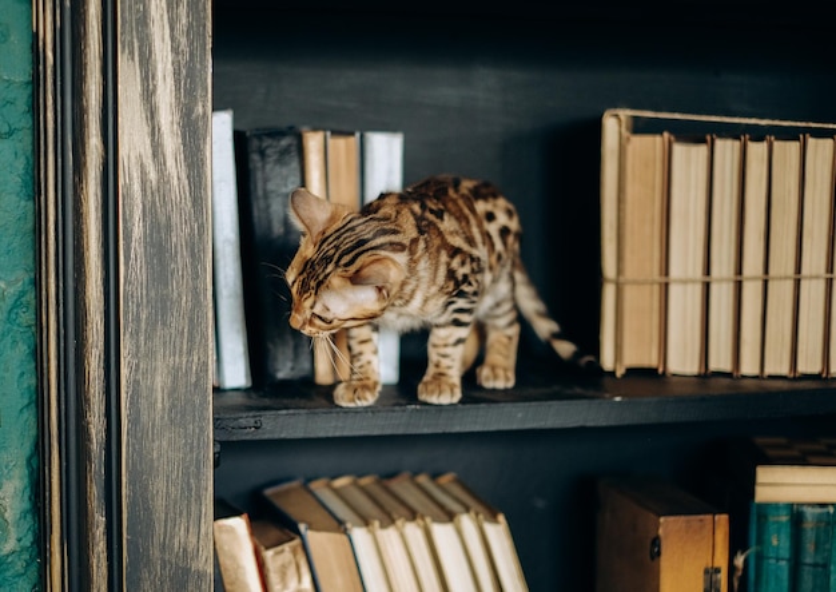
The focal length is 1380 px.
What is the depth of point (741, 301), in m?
1.18
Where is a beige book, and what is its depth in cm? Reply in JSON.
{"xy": [319, 190], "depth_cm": 113.6}
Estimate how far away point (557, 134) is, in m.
1.32
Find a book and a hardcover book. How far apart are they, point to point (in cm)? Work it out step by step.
Book: pixel (226, 259), depth ≈ 111.6 cm
Hardcover book: pixel (270, 250), depth ≈ 112.9 cm
Offset across the image ≈ 3.5 cm
Depth offset = 112.9 - 111.6 = 1.3 cm
Total distance = sqrt(offset across the image^2 + depth offset^2) = sqrt(3.5^2 + 1.3^2) = 3.7 cm
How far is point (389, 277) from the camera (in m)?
1.05
